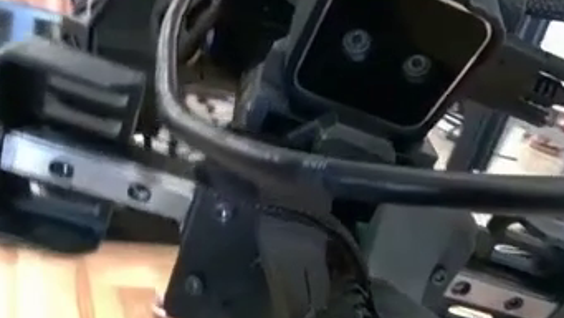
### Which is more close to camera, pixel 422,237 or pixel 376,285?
pixel 376,285

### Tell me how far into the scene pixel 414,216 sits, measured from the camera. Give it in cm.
12.9 centimetres

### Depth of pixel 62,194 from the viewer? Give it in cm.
15.5 centimetres

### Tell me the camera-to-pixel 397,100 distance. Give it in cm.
13.9 centimetres

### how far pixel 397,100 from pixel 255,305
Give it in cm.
6.4 centimetres

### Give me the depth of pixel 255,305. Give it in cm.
13.2 centimetres

